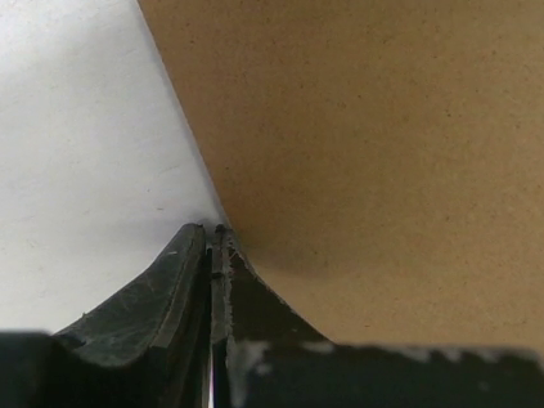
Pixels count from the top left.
Which of these is closer to the viewer: the surface at <488, 152> or the surface at <237, 399>?
surface at <237, 399>

What distance separates the surface at <95, 324> from the camera, in centimetres? A rough figure will do. Leave out the unit.
8

Tell me if the surface at <194, 27> is beyond 8 cm from the camera. Write 1 for yes and 0 for no.
1

The surface at <157, 50> nearer to the lens than the surface at <457, 339>? Write 1 for yes and 0 for no.
1

